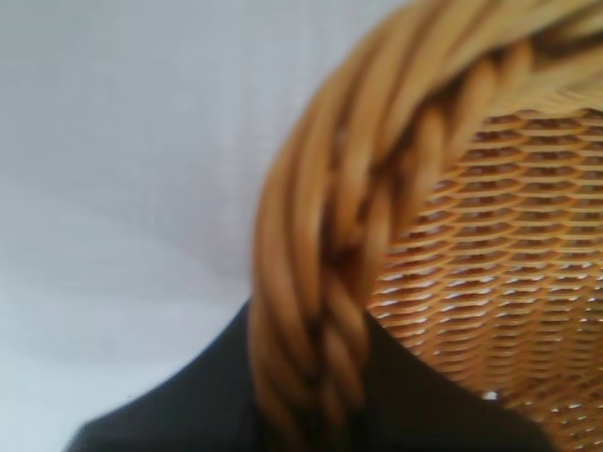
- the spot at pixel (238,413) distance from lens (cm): 6.1
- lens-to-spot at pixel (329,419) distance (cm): 8.7
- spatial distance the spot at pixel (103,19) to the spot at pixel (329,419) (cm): 15.4
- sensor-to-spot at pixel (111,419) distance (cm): 6.0
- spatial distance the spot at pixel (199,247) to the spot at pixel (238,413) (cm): 15.7
